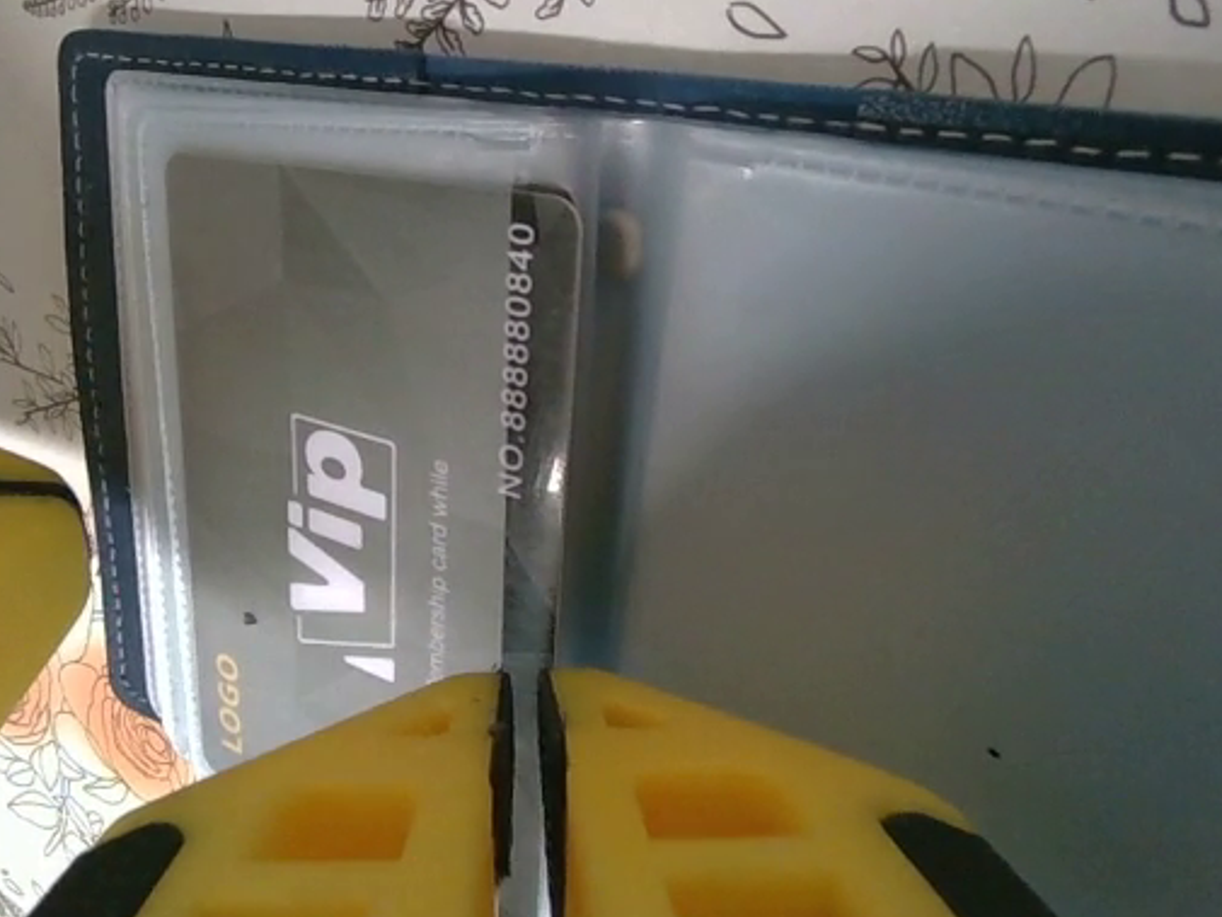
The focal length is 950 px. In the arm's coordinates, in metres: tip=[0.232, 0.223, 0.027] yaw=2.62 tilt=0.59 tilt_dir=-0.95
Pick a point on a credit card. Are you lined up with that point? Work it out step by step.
Credit card: pixel (339, 429)
Spot straight below the gripper: (576, 664)
Offset right in the image ≈ -0.025 m
Offset up in the image ≈ 0.025 m
Image right, in the arm's axes = (cos(yaw), sin(yaw)) = (cos(2.62), sin(2.62)) = (-0.867, 0.498)
Image up, in the arm's axes = (-sin(yaw), cos(yaw)) = (-0.498, -0.867)
Move = offset right × image right + offset up × image up = -0.025 × (-0.867, 0.498) + 0.025 × (-0.498, -0.867) = (0.009, -0.034) m
Goal = tip + move = (0.232, 0.223) + (0.009, -0.034) = (0.241, 0.189) m
Distance to move = √(0.009² + (-0.034)²) = 0.035 m
Lined up (within 0.02 m)? 0.035 ≥ 0.02, so no
